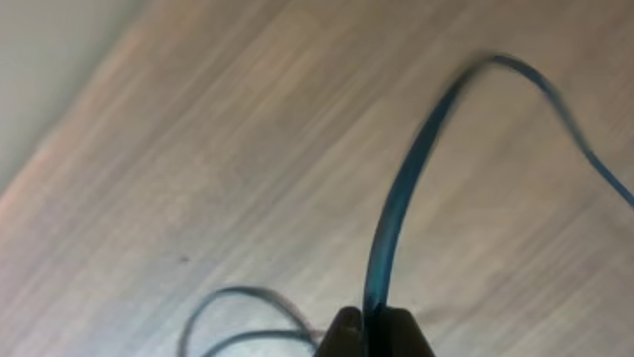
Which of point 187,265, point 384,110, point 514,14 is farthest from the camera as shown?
point 187,265

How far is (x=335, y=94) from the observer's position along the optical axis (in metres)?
0.40

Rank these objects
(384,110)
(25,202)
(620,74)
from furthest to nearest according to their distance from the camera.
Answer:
(25,202) > (384,110) > (620,74)

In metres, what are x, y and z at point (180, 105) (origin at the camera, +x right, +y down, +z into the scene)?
(-0.111, -0.061, 0.476)

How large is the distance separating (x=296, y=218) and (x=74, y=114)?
0.27 metres

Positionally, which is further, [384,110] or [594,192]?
[384,110]

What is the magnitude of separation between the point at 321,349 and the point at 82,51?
514 mm

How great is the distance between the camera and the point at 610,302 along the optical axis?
0.955 ft

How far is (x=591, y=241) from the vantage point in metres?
0.30

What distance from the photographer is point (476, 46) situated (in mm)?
349

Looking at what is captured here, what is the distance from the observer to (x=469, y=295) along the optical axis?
0.33 meters

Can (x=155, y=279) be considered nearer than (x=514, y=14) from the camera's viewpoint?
No

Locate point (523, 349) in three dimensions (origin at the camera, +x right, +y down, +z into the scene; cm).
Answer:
(11.5, 9.4, 31.1)

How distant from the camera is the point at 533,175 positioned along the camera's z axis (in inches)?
12.60

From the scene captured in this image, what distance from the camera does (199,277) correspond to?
438 mm

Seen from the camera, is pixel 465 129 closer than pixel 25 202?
Yes

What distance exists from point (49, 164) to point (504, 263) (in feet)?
1.39

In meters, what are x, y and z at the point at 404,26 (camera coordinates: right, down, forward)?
(0.061, -0.104, 0.378)

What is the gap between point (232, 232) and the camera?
1.405 ft

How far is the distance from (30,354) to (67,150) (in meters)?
0.18

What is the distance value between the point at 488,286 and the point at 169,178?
0.27 metres

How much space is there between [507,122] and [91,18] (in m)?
0.37

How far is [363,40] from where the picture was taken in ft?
1.29
